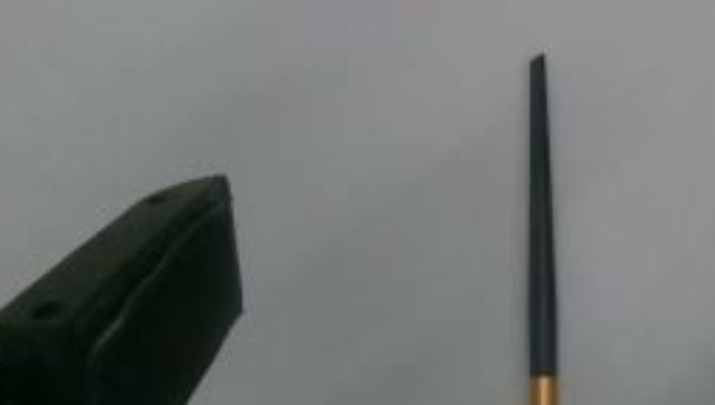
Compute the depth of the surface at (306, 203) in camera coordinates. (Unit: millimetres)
Estimated at 197 mm.
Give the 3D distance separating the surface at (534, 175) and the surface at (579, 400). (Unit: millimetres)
I'd say 67 mm.
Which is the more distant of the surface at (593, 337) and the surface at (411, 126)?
The surface at (411, 126) is further away.
